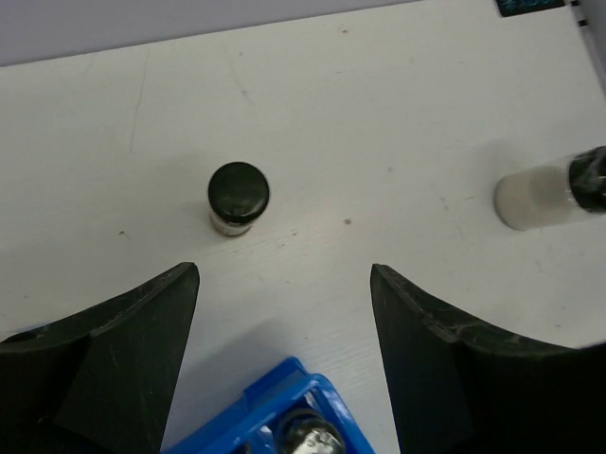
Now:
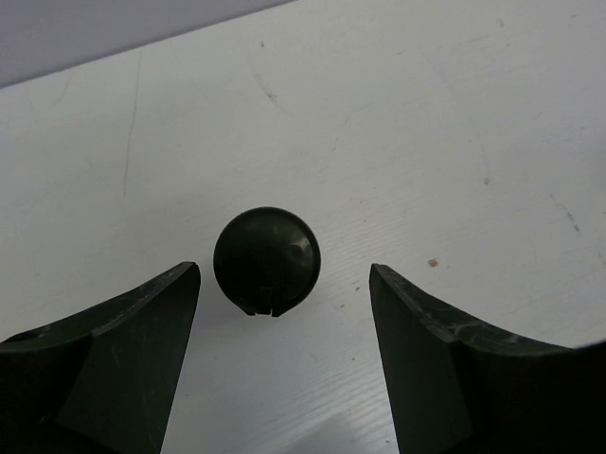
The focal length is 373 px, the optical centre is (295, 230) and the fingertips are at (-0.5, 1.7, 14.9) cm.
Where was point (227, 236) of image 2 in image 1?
[216, 176]
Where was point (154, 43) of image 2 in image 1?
[159, 42]
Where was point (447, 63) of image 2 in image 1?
[371, 84]
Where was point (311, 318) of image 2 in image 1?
[260, 251]
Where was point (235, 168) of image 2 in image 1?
[214, 140]
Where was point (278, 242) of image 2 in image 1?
[245, 183]
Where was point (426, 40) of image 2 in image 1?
[358, 65]
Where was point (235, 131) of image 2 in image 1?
[216, 114]
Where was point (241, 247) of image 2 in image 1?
[223, 186]
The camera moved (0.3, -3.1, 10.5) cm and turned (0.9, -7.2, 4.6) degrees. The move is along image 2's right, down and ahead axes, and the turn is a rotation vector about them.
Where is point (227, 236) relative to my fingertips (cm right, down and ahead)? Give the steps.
In image 1: (216, 176)
Lens distortion: small
Without the rotation = (216, 176) rotated by (-0.9, 7.2, -4.6) degrees = (260, 187)
Parallax in y = 187 - 236 = -49 px
Pixels from centre = 187 - 230 = -43 px
Depth = (focal length * move down - pixels from centre * move ahead) / parallax = (373 * (-3.1) - (-43) * 10.5) / (-49) = (-1156.3 - (-451.5)) / (-49) = -704.8 / (-49) = 14.4 cm
Right of the camera = (x - centre x) * depth / focal length = (227 - 295) * 14.4 / 373 = -2.6 cm
Down from the camera = (y - centre y) * depth / focal length = (236 - 230) * 14.4 / 373 = 0.2 cm
Offset = (right, down, depth) - fingertips = (-2.6, 0.2, 14.4) - (-0.5, 1.7, 14.9) = (-2.1, -1.5, -0.5) cm
Would closing now pinch that exact spot? maybe
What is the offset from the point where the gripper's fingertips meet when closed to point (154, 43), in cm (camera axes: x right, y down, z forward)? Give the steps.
In image 1: (159, 42)
Lens distortion: small
Without the rotation = (159, 42) rotated by (-0.9, 7.2, -4.6) degrees = (197, 65)
Parallax in x = 197 - 154 = 43 px
Pixels from centre = 197 - 295 = -98 px
Depth = (focal length * move right - pixels from centre * move ahead) / parallax = (373 * 0.3 - (-98) * 10.5) / 43 = (111.9 - (-1029)) / 43 = 1140.9 / 43 = 26.5 cm
Right of the camera: about -10.2 cm
Down from the camera: about -13.4 cm
Offset = (right, down, depth) - fingertips = (-10.2, -13.4, 26.5) - (-0.5, 1.7, 14.9) = (-9.7, -15.1, 11.6) cm
Would closing now pinch that exact spot? no
